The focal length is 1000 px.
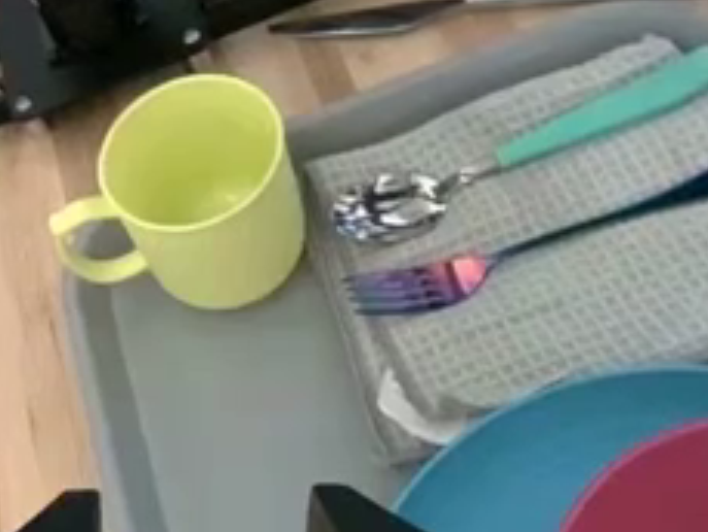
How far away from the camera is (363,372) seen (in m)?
0.483

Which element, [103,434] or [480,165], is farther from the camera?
[480,165]

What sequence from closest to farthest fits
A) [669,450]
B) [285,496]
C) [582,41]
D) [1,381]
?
[669,450] → [285,496] → [1,381] → [582,41]

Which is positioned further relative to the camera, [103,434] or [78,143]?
[78,143]

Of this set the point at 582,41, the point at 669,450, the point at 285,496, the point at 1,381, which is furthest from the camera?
the point at 582,41

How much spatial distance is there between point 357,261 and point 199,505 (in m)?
0.144

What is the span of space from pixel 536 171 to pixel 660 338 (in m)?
0.105

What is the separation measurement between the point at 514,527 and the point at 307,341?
13.4 centimetres

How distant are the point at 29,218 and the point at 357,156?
0.638 ft

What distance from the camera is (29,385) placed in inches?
20.24

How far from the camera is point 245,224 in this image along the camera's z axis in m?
0.459

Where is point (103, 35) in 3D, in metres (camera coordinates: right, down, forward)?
(-0.147, -0.136, 0.586)

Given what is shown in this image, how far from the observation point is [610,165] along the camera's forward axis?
52.3 centimetres

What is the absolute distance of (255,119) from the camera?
478 millimetres

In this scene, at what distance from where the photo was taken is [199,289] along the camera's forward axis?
49.2cm

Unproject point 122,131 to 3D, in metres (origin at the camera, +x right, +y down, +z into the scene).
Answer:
(-0.111, -0.065, 0.474)

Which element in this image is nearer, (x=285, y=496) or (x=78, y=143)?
(x=285, y=496)

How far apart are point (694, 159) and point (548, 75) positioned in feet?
0.273

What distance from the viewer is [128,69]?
0.597 meters

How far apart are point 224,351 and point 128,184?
0.098 m

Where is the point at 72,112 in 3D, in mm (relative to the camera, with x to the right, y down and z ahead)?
(-174, -96, 611)

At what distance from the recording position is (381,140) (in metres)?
0.564

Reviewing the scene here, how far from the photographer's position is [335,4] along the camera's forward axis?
0.629m
